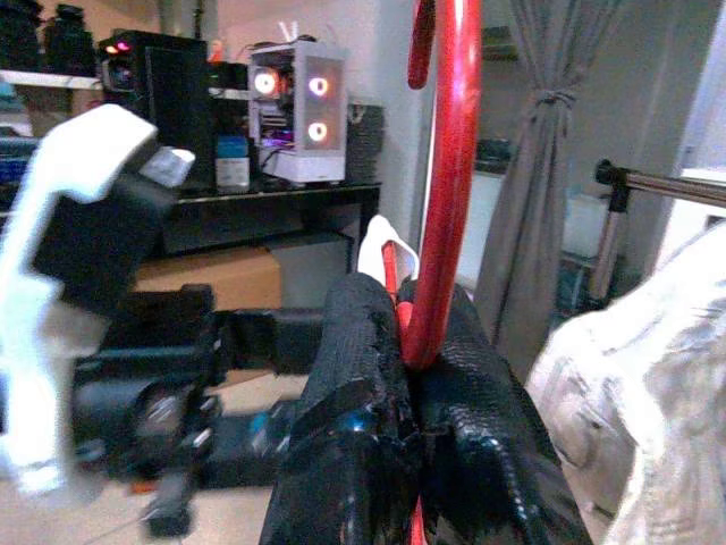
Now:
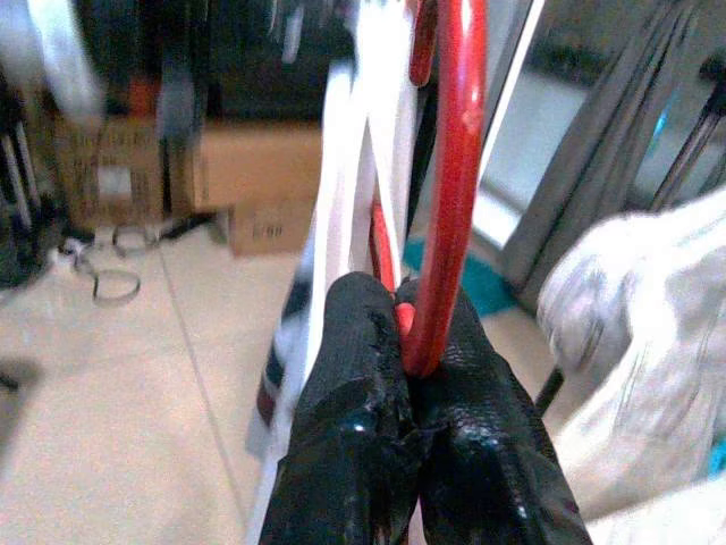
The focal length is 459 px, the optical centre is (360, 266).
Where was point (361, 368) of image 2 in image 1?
on the gripper
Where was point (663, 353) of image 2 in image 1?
[663, 445]
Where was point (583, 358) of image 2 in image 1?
[586, 454]
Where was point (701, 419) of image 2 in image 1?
[711, 493]
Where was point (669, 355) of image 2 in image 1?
[668, 448]
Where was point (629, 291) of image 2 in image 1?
[613, 391]
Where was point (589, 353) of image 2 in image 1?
[593, 450]
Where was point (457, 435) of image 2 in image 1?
on the gripper
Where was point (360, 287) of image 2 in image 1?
on the gripper
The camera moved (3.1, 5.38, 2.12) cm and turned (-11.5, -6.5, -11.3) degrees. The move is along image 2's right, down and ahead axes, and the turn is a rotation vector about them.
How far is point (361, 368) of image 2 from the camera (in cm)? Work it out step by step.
In image 1: it moves with the camera, so can't triangulate
Estimated depth ≈ 6.1 cm
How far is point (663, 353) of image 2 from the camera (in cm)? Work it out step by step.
In image 1: (663, 445)
Lens distortion: small
Corrected for the turn = (663, 445) rotated by (11.5, 6.5, 11.3) degrees = (685, 415)
Shift in y = 415 - 353 = 62 px
Pixels from centre = 415 - 266 = 149 px
Depth = (focal length * move down - pixels from centre * move ahead) / shift = (459 * 5.38 - 149 * 2.12) / 62 = (2469.42 - 315.88) / 62 = 2153.54 / 62 = 34.7 cm
